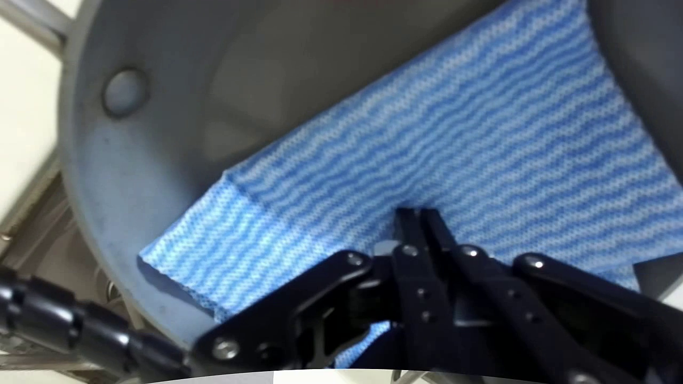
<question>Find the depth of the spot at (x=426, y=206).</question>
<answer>0.162 m</answer>
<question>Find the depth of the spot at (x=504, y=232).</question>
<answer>0.162 m</answer>
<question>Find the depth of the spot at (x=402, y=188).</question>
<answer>0.159 m</answer>
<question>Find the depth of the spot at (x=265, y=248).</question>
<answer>0.166 m</answer>
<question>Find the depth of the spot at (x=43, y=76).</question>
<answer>0.172 m</answer>
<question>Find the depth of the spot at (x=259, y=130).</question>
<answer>0.156 m</answer>
